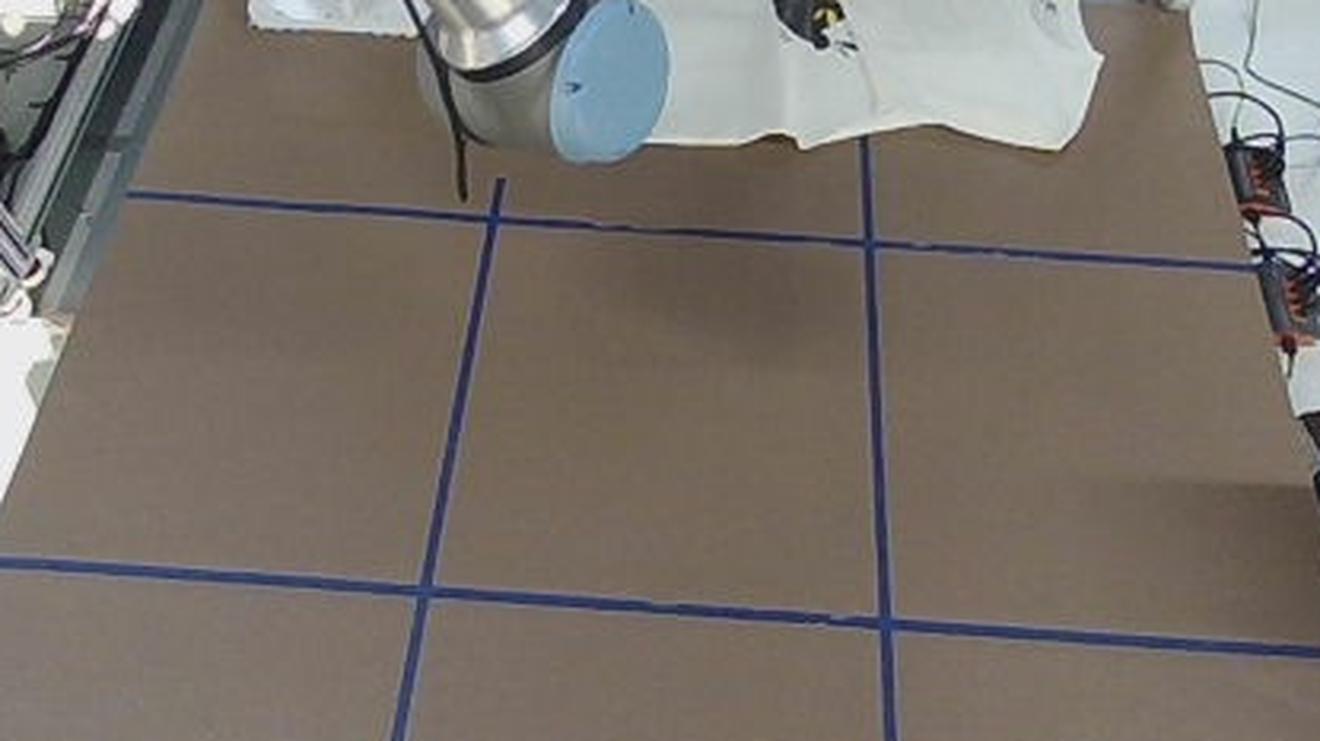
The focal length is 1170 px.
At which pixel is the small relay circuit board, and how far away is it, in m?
(1257, 173), 1.373 m
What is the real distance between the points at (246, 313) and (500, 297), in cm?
25.6
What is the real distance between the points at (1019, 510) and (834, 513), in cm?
16.8
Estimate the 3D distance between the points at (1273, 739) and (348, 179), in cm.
101.6
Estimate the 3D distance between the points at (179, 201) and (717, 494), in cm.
65.8
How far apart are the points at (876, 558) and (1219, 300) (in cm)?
46.7
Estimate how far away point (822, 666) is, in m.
0.983
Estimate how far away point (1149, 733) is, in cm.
95.2
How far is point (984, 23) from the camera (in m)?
1.416
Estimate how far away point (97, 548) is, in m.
1.040
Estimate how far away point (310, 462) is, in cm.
108.9
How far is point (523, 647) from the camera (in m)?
0.994
